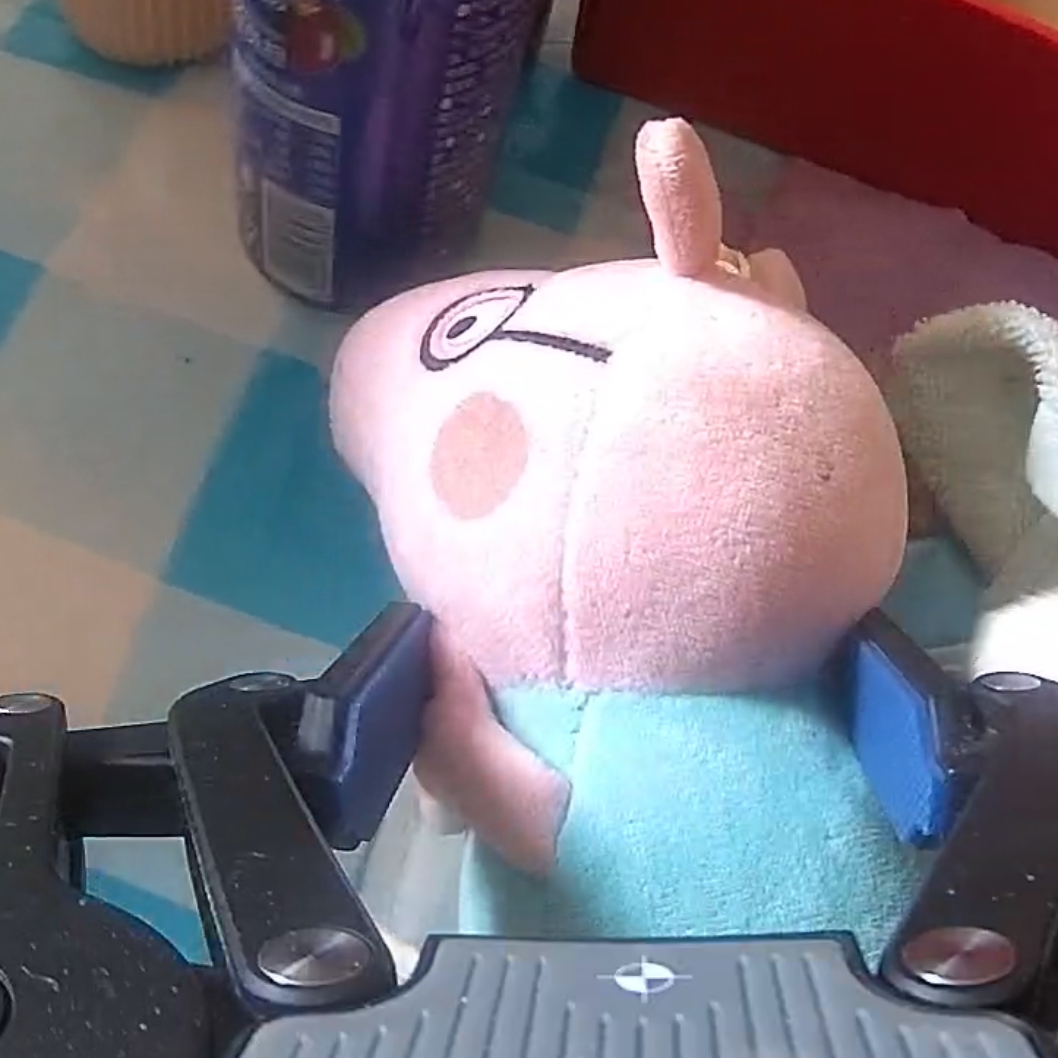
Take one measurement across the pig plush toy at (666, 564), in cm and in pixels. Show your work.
Actual span ≈ 6.2 cm
Endpoints: (433, 622), (906, 505)
Apparent span = √((906 − 433)² + (622 − 505)²) = 487 px
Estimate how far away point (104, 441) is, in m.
0.194
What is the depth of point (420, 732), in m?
0.123
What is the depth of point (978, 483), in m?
0.189
